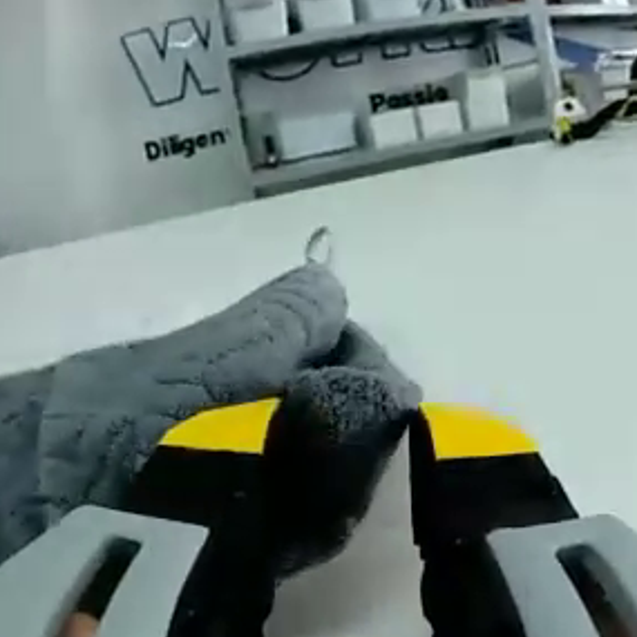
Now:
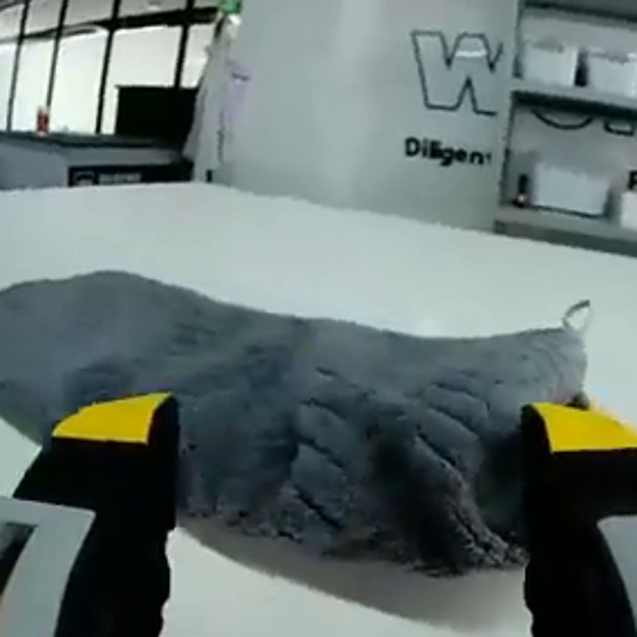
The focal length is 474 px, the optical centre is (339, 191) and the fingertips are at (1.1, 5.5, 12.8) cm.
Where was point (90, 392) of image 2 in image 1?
out of view
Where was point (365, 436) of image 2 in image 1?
[99, 470]
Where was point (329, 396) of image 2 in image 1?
[54, 440]
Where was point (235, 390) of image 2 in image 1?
out of view
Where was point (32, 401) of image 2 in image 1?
out of view
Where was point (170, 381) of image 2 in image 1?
out of view
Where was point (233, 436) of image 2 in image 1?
out of view
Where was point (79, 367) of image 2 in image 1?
out of view
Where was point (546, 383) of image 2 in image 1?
[286, 335]
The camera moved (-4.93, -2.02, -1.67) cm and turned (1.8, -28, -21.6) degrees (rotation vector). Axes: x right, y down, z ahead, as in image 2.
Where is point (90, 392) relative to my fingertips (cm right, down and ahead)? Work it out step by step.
In image 1: out of view, so can't triangulate
Estimated depth: about 18.7 cm
Right of the camera: about -11.8 cm
Down from the camera: about 9.5 cm
From the fingertips = (right, down, depth) - fingertips = (-11.8, 9.5, 18.7) - (1.1, 5.5, 12.8) = (-12.9, 4.0, 5.9) cm
Between the fingers? no
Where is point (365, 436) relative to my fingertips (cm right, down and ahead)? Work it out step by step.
In image 1: (99, 470)
Lens distortion: too large to triangulate
Estimated depth: about 15.1 cm
Right of the camera: about 0.9 cm
Down from the camera: about 8.6 cm
From the fingertips = (right, down, depth) - fingertips = (0.9, 8.6, 15.1) - (1.1, 5.5, 12.8) = (-0.2, 3.1, 2.3) cm
Between the fingers? no
